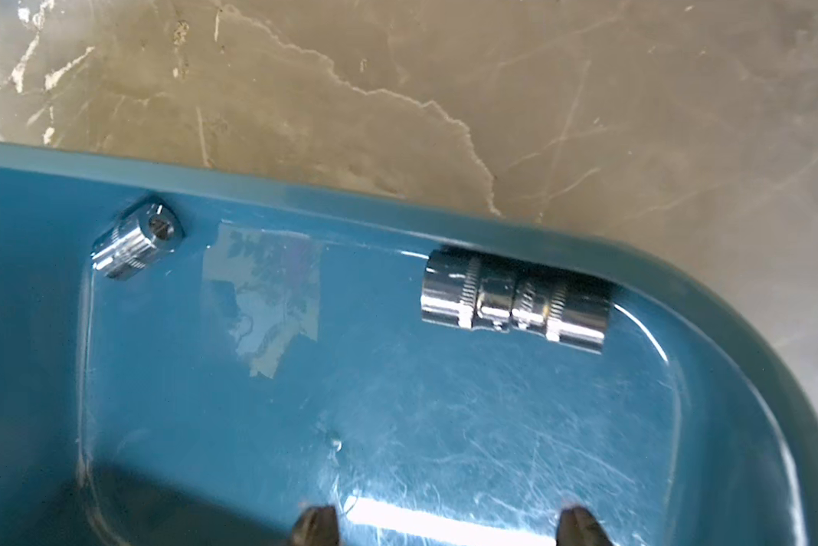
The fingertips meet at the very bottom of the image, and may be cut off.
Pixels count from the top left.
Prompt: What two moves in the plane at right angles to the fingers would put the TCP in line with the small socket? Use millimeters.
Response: Left: 102 millimeters, then up: 6 millimeters.

